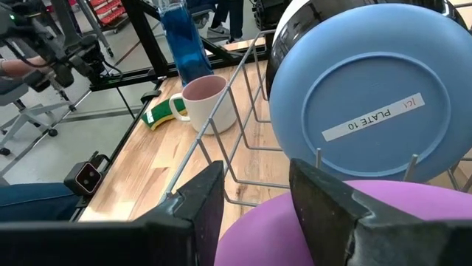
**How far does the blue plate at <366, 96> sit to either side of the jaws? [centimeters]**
right by 10.3 cm

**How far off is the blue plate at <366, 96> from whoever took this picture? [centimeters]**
21.0 cm

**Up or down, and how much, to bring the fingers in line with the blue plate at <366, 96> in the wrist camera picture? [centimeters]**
up by 1.2 cm

